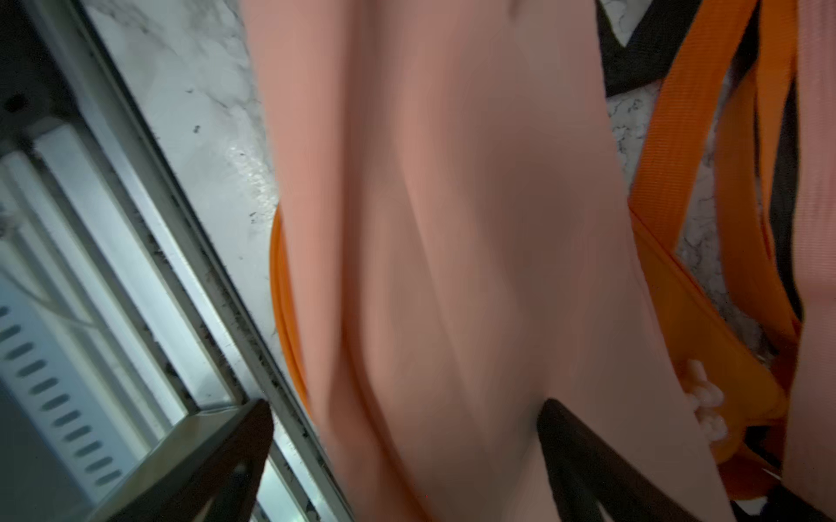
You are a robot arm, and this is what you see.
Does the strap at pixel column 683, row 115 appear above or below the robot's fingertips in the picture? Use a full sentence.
The strap at pixel column 683, row 115 appears above the robot's fingertips in the picture.
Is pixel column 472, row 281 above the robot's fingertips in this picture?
Yes.
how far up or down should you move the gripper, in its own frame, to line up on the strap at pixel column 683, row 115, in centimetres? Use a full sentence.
The TCP, moving up or down in the gripper frame to center on the strap at pixel column 683, row 115, needs to go 8.0 cm up.
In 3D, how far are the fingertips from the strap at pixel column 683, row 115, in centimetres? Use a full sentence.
The distance from the fingertips to the strap at pixel column 683, row 115 is 20.0 cm.
